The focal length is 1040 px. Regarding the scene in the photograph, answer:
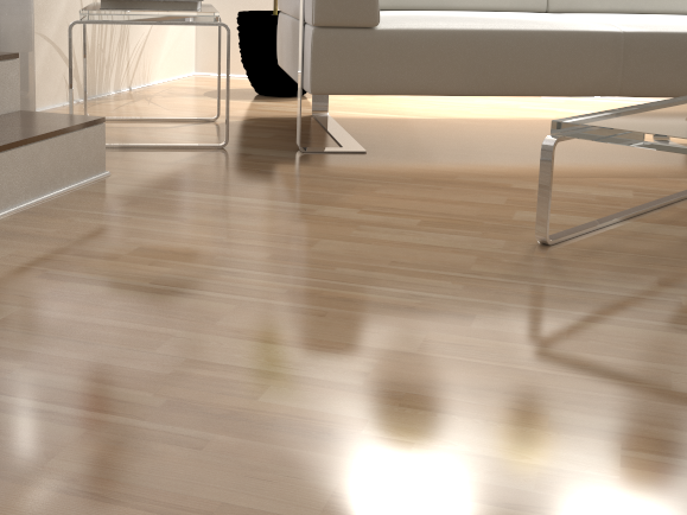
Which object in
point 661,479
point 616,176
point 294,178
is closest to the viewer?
point 661,479

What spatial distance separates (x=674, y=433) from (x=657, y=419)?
4cm

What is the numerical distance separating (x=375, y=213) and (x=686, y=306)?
760 millimetres

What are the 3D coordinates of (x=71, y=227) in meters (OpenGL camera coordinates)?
(-0.56, 0.06, -2.11)

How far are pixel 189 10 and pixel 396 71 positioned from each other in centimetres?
64

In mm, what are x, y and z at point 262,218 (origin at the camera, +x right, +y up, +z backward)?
(-175, 84, -2242)

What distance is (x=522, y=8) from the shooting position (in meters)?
3.47

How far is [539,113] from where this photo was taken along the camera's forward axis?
13.1ft

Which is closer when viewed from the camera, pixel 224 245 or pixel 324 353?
pixel 324 353

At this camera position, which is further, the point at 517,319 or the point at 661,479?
the point at 517,319

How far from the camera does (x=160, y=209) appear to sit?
229cm

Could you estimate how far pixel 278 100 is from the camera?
412cm

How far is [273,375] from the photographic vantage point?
55.8 inches

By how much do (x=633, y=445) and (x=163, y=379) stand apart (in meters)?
0.59

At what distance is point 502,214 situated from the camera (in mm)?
2367

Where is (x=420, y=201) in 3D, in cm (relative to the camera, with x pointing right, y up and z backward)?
(18, 13, -246)

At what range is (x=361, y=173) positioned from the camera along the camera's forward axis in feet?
9.02

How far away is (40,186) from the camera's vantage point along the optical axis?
2.33 m

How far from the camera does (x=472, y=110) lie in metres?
3.99

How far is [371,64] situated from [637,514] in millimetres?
1899

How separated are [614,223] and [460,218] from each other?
0.33 m

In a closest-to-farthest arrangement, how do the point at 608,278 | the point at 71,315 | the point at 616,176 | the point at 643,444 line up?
the point at 643,444, the point at 71,315, the point at 608,278, the point at 616,176

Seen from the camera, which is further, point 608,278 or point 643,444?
point 608,278
